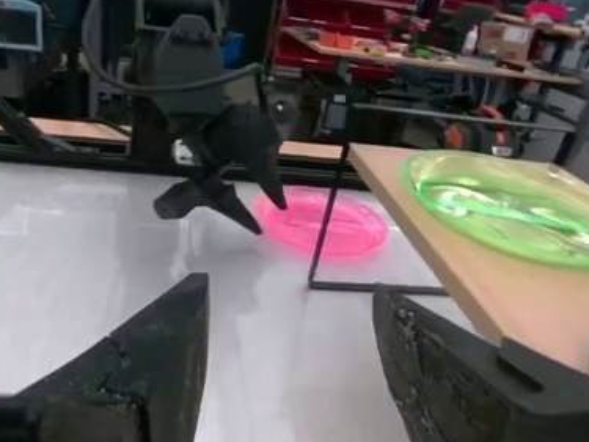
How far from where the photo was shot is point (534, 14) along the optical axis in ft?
11.974

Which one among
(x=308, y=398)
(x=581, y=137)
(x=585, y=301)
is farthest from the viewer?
(x=581, y=137)

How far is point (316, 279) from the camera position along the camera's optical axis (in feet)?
1.656

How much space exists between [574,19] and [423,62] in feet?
4.753

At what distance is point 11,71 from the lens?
2.297 meters

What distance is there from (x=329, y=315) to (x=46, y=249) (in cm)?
26.9

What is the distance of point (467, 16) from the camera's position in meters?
3.407

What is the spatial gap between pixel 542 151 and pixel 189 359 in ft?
13.133

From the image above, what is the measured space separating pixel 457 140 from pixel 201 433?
2341 mm

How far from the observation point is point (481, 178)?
0.404 meters

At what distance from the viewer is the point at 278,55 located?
146.02 inches

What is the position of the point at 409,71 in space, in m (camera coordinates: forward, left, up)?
(3.436, -0.745, 0.988)

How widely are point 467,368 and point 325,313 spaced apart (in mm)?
395

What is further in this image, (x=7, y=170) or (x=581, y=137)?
(x=581, y=137)

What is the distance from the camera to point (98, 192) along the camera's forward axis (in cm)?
57.2

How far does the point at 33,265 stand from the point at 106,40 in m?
2.500

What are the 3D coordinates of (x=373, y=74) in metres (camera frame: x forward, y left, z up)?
(3.299, -0.490, 0.935)

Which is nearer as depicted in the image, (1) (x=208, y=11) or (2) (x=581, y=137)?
(1) (x=208, y=11)

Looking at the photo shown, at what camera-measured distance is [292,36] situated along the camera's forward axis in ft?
11.114

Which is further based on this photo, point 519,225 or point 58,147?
point 58,147

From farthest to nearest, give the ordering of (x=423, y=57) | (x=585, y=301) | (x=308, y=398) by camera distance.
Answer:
(x=423, y=57) > (x=308, y=398) > (x=585, y=301)

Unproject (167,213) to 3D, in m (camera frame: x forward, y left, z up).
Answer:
(0.477, 0.123, 0.008)

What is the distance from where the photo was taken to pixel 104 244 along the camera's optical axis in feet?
1.580
